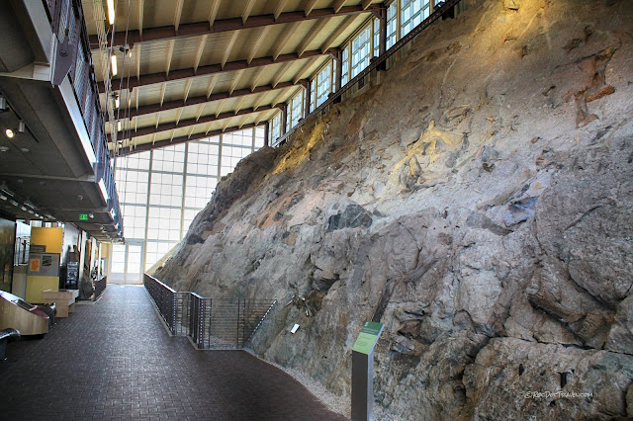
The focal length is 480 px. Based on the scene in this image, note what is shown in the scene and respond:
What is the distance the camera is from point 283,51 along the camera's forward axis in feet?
80.9

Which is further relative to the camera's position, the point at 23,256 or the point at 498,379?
the point at 23,256

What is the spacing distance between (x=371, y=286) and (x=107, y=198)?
10.3 metres

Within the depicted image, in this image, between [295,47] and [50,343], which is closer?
[50,343]

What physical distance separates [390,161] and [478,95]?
10.9 feet

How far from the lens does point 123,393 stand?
762 cm

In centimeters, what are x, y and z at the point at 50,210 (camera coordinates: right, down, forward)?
(-1030, 2, 1847)

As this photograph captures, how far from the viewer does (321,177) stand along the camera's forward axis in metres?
19.5

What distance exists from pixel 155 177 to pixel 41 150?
34085mm

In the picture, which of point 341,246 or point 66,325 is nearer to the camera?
point 341,246

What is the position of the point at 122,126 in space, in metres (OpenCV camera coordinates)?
(-12.24, -5.32, 29.98)

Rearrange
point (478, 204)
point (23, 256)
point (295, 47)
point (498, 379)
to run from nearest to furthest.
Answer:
point (498, 379) < point (478, 204) < point (23, 256) < point (295, 47)

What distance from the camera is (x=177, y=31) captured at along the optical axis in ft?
60.4

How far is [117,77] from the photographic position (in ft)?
70.4

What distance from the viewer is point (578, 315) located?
5812 mm

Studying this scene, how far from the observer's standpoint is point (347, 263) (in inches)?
433

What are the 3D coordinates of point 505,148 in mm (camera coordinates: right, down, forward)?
(4235, -1382, 10648)

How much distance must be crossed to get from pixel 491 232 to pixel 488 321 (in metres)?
1.88

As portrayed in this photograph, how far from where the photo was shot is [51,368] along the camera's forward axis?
9.19m

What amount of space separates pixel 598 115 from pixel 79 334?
13.8m

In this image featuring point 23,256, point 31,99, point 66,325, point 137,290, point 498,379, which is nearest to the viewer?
point 498,379

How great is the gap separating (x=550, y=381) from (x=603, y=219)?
2391 mm

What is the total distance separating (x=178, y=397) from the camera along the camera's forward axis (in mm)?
7477
